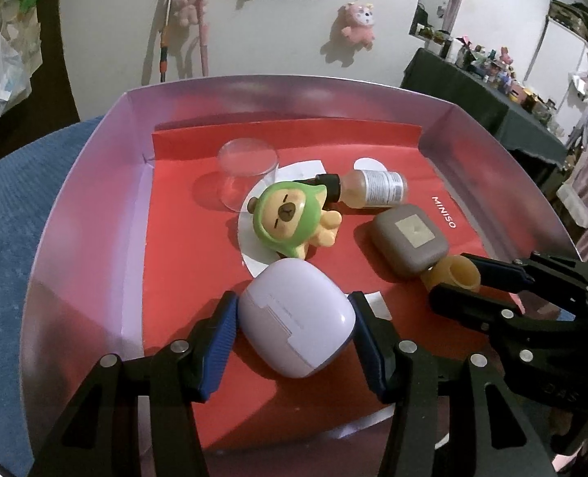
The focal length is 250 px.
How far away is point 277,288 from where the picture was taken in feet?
0.333

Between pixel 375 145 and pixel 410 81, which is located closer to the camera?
pixel 375 145

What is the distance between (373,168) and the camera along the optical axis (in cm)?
20.9

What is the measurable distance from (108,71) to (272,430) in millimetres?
1412

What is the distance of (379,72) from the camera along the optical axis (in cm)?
110.8

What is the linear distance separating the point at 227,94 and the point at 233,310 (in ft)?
0.492

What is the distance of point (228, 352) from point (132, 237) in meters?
0.102

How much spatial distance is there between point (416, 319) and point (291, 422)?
93 millimetres

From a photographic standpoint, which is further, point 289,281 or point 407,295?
point 407,295

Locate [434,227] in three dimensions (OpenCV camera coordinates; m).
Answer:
(0.098, -0.008, 0.156)

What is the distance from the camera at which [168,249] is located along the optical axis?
0.140m

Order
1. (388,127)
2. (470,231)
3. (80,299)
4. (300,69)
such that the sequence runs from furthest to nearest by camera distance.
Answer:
(300,69) → (388,127) → (470,231) → (80,299)

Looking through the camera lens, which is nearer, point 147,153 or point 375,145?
point 147,153

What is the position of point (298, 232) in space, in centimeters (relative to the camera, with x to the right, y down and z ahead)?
(0.2, -0.3, 12.8)

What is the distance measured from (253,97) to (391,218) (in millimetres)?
133

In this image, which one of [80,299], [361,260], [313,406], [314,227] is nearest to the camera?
[80,299]

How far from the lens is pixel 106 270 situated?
105 millimetres

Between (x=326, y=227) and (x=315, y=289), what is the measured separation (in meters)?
0.044

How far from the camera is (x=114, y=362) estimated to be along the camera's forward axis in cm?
6.1

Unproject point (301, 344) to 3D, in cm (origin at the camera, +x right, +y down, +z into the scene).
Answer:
(0.3, 4.1, 9.1)

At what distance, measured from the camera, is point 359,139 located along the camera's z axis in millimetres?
218

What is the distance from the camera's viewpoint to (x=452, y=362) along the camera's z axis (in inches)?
2.69

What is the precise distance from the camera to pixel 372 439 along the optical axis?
9.0 cm
